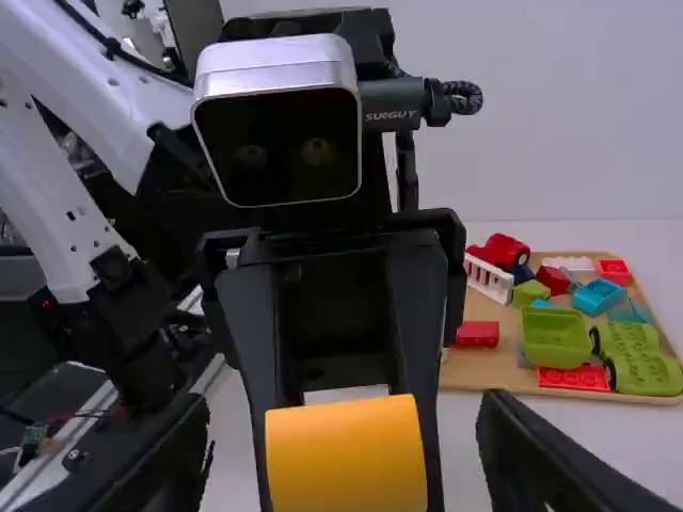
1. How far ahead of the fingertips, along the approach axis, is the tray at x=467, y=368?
29.9 cm
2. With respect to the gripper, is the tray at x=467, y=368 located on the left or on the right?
right
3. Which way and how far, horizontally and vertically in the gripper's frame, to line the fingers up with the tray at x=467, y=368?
13.8 cm to the right; 24.0 cm down
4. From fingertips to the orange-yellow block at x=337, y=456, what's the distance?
1.3 cm
